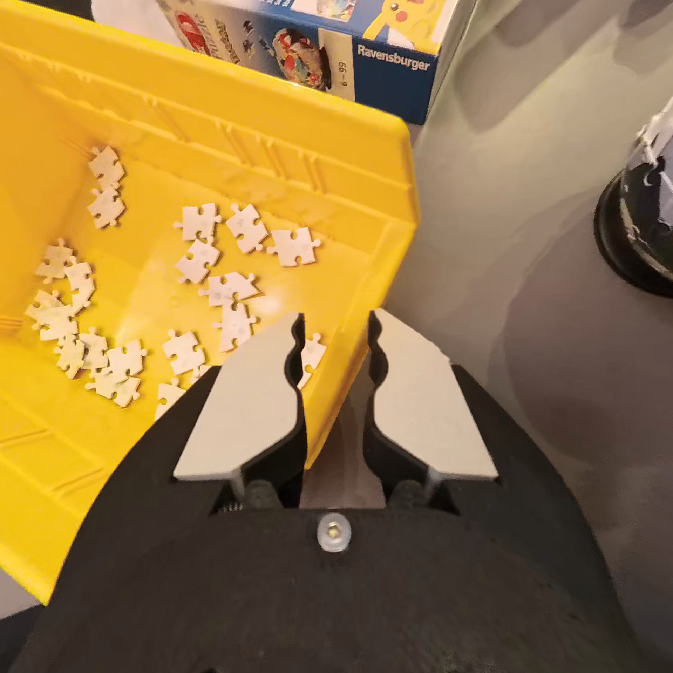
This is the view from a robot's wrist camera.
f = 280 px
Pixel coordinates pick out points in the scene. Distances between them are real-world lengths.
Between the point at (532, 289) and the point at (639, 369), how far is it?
0.074 m
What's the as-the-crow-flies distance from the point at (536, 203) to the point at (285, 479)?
0.217 m
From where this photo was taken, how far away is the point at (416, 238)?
0.194 m
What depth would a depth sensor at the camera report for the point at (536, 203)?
0.182 m
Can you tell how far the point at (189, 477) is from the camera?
0.061 m
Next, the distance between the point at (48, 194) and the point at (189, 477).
0.300 m
